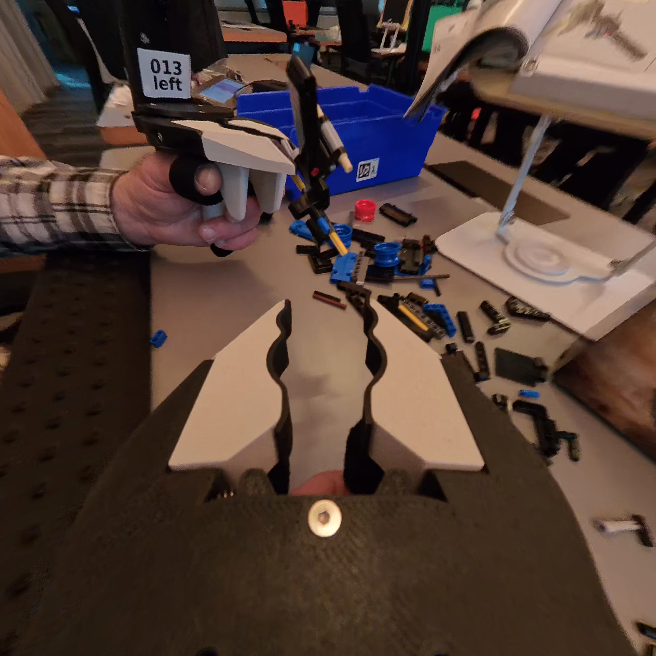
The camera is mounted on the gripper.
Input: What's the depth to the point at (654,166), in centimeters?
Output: 219.8 centimeters
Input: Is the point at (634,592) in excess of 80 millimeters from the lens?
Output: Yep
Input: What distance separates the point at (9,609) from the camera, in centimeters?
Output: 12.7 centimeters
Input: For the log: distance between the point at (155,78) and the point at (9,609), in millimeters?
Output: 337 millimeters
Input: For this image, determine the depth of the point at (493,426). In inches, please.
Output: 2.8 inches
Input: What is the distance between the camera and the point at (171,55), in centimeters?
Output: 21.2 centimeters
